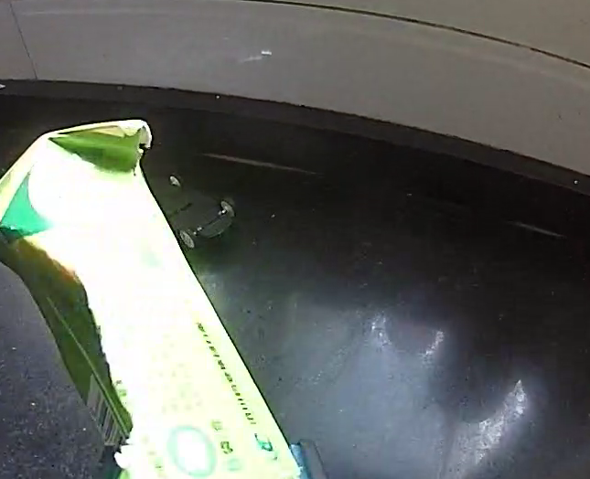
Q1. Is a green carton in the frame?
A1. Yes

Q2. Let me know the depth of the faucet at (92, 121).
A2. Not in frame

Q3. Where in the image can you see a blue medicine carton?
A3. No blue medicine carton in view

